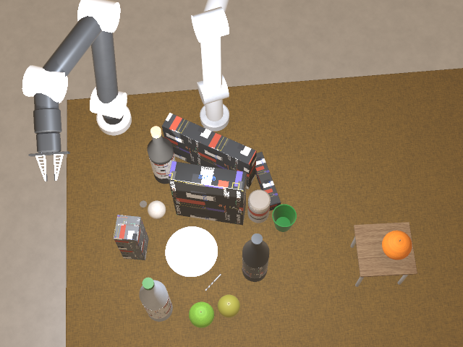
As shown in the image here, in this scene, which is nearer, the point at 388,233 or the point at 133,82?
the point at 388,233

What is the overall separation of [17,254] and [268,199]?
3.961ft

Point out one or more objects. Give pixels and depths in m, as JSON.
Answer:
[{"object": "bottle", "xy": [255, 259], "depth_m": 1.952}, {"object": "box", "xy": [208, 192], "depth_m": 2.004}]

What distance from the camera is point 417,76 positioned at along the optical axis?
2.417 metres

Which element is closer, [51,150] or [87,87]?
[51,150]

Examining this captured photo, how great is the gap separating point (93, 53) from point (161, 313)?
0.770 m

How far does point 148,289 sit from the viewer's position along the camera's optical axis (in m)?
1.835

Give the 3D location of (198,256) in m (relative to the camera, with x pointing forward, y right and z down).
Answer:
(2.168, -0.100, 0.255)

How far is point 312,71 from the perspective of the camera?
3.128m

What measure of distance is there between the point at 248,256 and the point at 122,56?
1521mm

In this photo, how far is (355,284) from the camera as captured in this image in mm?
2127

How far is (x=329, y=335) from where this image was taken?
6.804ft

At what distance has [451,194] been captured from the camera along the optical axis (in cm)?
224.6

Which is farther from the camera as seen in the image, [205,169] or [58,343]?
[58,343]

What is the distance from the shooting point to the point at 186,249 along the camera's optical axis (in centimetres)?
217.7

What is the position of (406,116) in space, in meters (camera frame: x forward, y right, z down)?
(2.357, 0.579, -0.188)

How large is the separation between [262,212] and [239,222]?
0.316 feet

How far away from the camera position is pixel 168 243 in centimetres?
217.4
